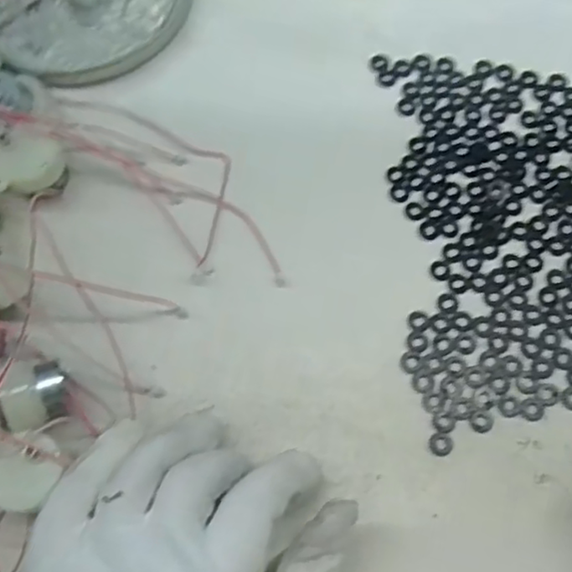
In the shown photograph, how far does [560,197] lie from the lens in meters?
0.311

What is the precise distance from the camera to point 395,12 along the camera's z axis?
0.360 m

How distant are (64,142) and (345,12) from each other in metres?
0.169

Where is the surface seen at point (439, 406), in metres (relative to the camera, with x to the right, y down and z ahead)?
(0.070, 0.055, 0.282)

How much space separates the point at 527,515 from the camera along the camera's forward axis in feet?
0.863

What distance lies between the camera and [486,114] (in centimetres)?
33.3

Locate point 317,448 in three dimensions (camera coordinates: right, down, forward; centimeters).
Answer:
(1.5, 7.3, 28.1)

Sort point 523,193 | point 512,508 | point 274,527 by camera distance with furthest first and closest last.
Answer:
point 523,193 → point 512,508 → point 274,527

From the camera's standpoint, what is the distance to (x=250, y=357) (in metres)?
0.301

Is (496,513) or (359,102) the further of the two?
(359,102)

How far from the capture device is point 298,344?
300mm

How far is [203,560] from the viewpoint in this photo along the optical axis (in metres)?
0.222

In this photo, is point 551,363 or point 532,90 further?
point 532,90

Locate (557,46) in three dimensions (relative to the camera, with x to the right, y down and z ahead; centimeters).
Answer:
(14.8, -13.0, 34.0)

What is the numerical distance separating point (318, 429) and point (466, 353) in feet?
0.253

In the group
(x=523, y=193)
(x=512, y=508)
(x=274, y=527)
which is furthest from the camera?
(x=523, y=193)

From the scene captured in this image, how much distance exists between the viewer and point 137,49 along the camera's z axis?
0.366 meters

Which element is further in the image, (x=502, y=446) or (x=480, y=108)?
(x=480, y=108)

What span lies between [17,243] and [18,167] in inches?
1.50

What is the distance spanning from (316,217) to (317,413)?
0.099 meters

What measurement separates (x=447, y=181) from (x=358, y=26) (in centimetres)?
10.8

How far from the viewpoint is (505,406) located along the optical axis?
0.278 meters

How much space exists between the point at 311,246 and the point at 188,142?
8.8cm
